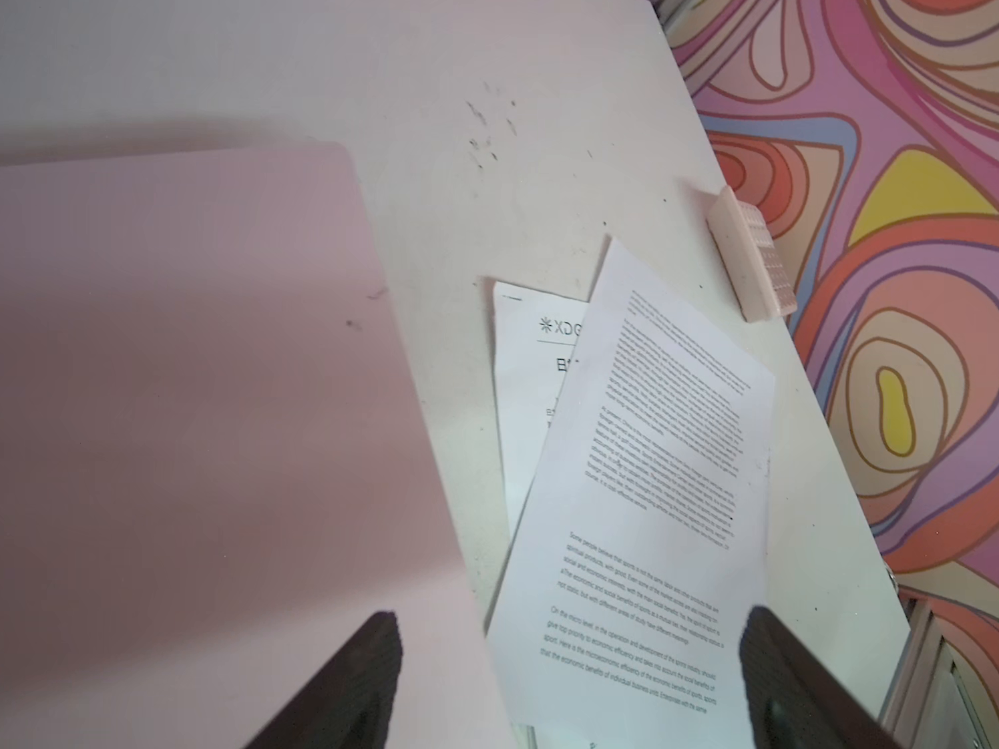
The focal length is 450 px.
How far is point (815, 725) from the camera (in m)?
0.07
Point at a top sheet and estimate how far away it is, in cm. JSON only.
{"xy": [654, 477], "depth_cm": 31.6}
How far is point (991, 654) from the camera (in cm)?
48.4
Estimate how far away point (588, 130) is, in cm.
37.4
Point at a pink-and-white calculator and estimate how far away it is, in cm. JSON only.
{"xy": [750, 262], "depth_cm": 39.2}
